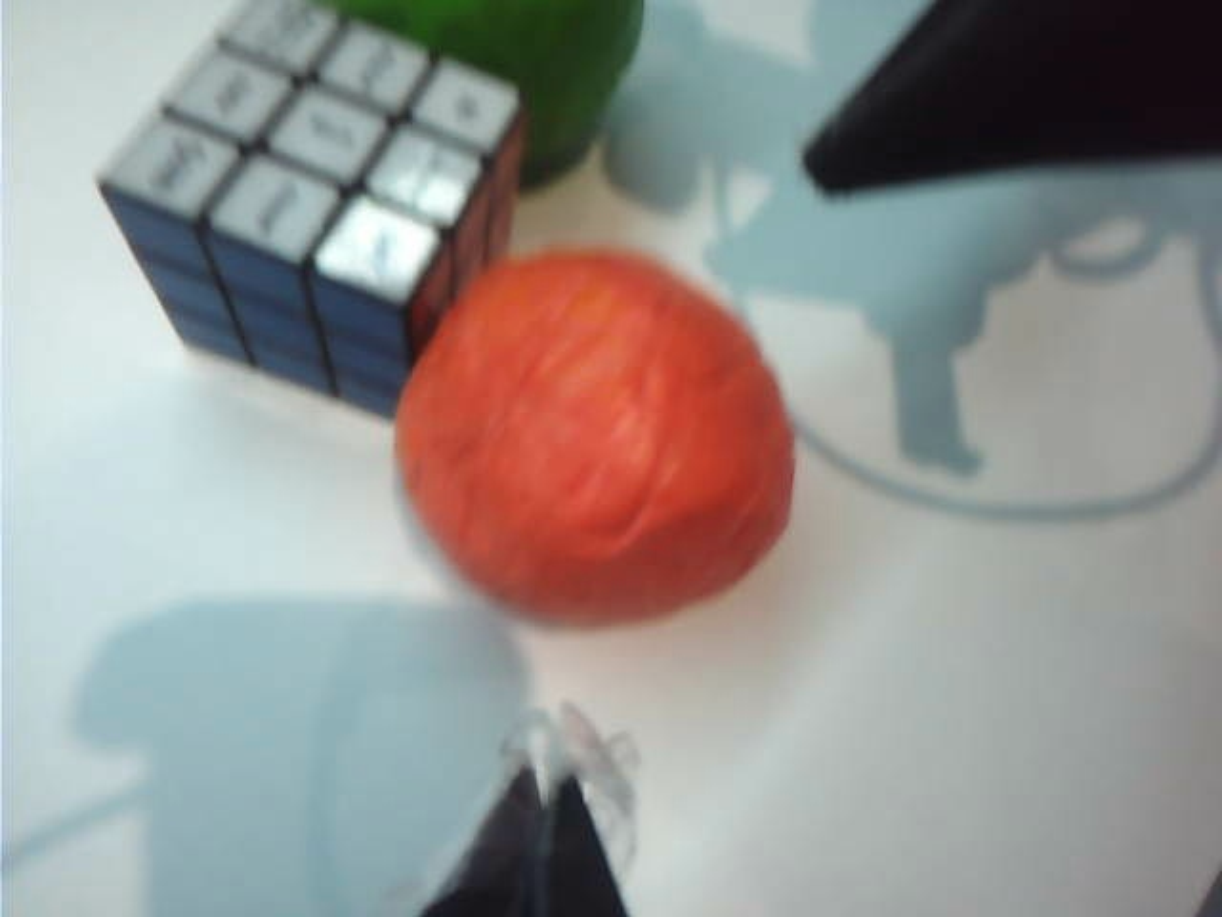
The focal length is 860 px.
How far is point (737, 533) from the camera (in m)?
0.150
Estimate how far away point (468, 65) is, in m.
0.176
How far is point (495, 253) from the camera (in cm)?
18.8
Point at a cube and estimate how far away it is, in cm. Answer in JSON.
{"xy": [316, 190], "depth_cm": 15.1}
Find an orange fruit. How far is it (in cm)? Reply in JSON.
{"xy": [596, 438], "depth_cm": 13.7}
